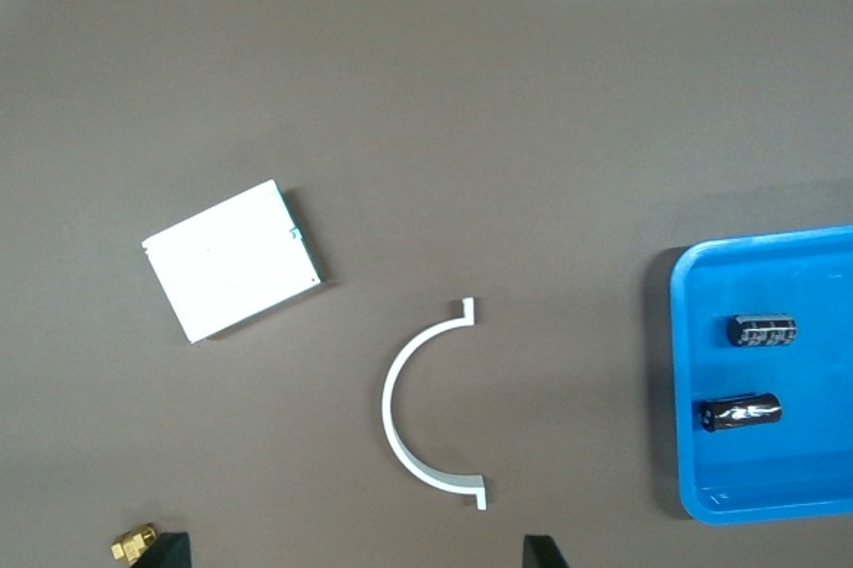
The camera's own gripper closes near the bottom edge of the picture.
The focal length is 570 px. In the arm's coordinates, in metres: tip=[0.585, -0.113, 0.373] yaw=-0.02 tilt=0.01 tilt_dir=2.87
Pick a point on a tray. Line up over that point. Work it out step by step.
Tray: at (681, 434)
Where the gripper would land: (386, 387)
Error right in the image ~ 0.269 m
Error up in the image ~ -0.046 m
Image right, in the arm's axes = (cos(yaw), sin(yaw)) = (cos(-0.02), sin(-0.02)) = (1.000, -0.020)
Image up, in the arm's axes = (-sin(yaw), cos(yaw)) = (0.020, 1.000)
Move = error right * image right + error up * image up = 0.269 * (1.000, -0.020) + (-0.046) * (0.020, 1.000) = (0.268, -0.051) m
Target = tip + move = (0.585, -0.113) + (0.268, -0.051) = (0.853, -0.164) m
Length of the move = sqrt(0.268**2 + (-0.051)**2) = 0.273 m
Lined up before the move (within 0.02 m)? 0.273 >= 0.02, so no
